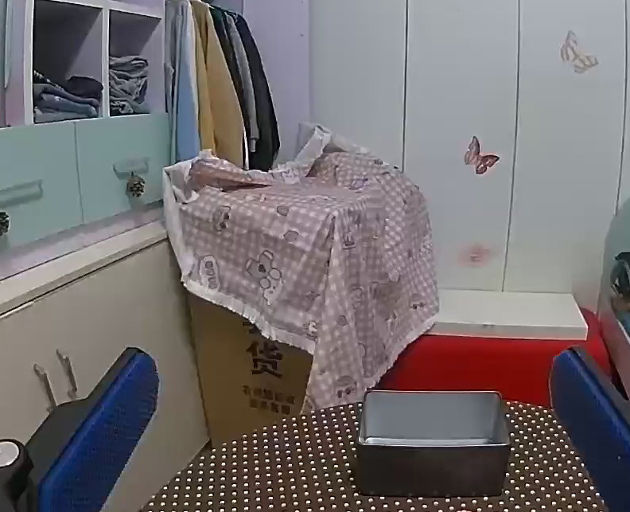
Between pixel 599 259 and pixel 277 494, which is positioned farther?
pixel 599 259

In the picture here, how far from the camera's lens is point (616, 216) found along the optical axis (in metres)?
1.519

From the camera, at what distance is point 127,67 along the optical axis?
4.013 ft

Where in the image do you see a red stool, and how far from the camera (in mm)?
(484,358), 1476 mm

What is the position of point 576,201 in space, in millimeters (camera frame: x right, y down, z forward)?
(930, -182, 1573)

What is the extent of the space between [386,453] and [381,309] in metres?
0.935

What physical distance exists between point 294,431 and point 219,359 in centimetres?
81.7

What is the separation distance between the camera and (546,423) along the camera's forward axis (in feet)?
1.703

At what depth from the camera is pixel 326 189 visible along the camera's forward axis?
137.7 cm

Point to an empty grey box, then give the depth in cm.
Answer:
(433, 443), 41.5 cm

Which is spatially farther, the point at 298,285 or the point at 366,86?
the point at 366,86

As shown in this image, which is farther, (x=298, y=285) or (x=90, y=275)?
(x=298, y=285)

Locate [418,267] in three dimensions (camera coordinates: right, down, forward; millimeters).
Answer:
(331, 40, 1566)

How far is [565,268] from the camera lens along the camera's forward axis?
65.02 inches

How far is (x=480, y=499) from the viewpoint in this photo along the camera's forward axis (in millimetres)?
420

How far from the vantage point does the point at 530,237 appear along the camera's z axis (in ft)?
5.470

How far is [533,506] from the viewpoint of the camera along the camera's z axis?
398mm

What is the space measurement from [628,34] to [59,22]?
1.799 meters

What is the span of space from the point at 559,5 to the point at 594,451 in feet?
5.799

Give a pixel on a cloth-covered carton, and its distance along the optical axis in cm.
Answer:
(308, 255), 108.4 cm
